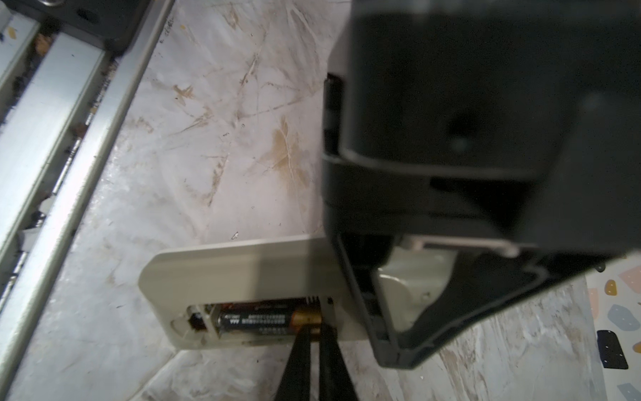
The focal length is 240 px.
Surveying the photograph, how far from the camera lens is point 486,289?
0.070m

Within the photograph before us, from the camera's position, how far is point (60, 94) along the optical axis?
13.3cm

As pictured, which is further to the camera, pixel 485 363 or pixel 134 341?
pixel 485 363

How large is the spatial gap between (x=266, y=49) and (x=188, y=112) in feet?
0.297

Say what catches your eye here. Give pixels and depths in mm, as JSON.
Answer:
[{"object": "battery", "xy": [260, 320], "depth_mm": 96}, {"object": "remote control", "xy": [238, 264], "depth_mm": 87}]

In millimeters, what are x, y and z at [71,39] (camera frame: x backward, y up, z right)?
(-140, 90, -149)

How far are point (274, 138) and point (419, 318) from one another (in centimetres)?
15.4

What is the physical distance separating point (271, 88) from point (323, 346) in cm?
18.6

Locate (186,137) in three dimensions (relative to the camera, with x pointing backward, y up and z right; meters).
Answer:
(-0.160, 0.040, -0.091)

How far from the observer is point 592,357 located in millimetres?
400

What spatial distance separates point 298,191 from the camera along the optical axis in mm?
193

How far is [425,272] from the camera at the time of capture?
84mm

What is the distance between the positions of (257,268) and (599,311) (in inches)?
26.84

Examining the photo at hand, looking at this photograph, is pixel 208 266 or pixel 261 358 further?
pixel 261 358

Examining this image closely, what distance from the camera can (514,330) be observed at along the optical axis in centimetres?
30.4

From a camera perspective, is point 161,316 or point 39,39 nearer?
point 161,316

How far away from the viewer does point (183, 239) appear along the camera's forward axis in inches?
5.78

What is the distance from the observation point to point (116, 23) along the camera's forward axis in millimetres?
148
